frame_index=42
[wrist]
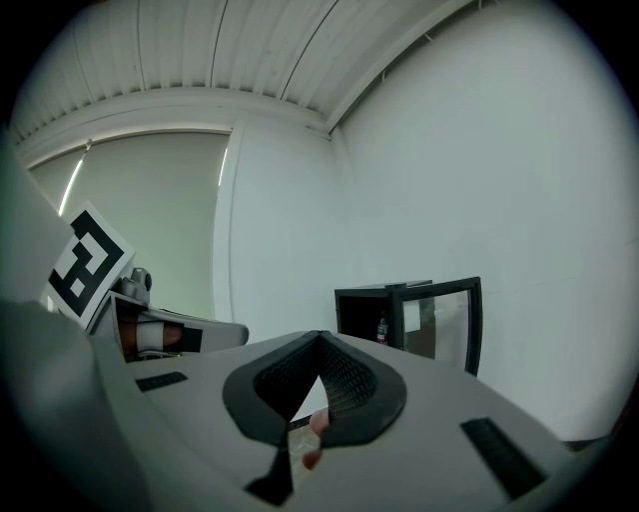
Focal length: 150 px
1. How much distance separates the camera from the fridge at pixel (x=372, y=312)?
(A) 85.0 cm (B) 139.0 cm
A
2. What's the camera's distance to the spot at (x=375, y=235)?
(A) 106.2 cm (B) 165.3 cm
A
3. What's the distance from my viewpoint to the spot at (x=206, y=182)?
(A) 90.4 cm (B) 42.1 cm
A
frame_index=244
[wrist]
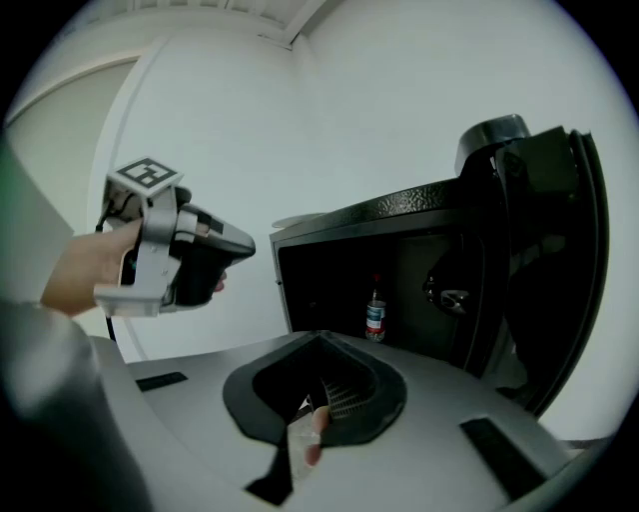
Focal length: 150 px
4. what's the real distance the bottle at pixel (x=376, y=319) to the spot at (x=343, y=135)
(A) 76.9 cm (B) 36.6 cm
A
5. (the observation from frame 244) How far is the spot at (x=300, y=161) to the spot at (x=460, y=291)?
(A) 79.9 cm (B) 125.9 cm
A
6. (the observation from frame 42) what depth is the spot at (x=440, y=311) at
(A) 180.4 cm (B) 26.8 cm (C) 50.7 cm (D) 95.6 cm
C
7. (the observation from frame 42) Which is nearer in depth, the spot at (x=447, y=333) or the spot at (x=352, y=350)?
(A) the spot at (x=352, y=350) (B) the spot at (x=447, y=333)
A
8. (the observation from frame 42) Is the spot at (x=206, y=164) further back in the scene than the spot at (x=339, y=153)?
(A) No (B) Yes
A
